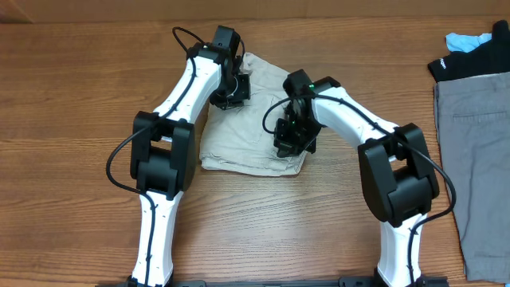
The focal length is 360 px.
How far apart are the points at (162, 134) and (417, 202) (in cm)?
40.8
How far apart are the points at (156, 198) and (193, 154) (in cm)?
9.4
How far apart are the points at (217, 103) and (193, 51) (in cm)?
20.1
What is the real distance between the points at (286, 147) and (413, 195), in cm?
35.3
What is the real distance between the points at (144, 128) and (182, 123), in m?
0.058
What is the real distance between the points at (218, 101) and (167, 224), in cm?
35.1
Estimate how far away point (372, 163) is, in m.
0.506
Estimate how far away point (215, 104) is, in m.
0.888
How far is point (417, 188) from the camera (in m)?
0.523
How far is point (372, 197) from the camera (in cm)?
54.4
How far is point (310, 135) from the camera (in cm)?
80.3
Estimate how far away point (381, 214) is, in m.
0.538
